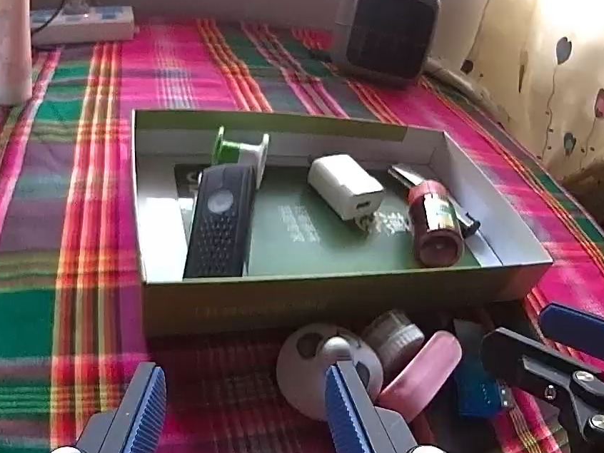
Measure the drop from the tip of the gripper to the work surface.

The fingertips are 1.8 inches off the work surface.

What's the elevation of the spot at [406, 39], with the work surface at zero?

Relative to the work surface, the height of the spot at [406, 39] is 2.5 inches.

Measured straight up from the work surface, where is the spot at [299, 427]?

The spot at [299, 427] is 0.0 inches above the work surface.

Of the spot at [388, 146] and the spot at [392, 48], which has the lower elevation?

The one that's lower is the spot at [388, 146].

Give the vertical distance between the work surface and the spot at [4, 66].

The spot at [4, 66] is 1.4 inches above the work surface.

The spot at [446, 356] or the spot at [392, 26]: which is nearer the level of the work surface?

The one that's lower is the spot at [446, 356].

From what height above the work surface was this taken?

The camera is 6.3 inches above the work surface.

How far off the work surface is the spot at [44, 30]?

The spot at [44, 30] is 0.6 inches above the work surface.

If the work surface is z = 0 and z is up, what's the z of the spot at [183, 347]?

The spot at [183, 347] is 0.0 inches above the work surface.

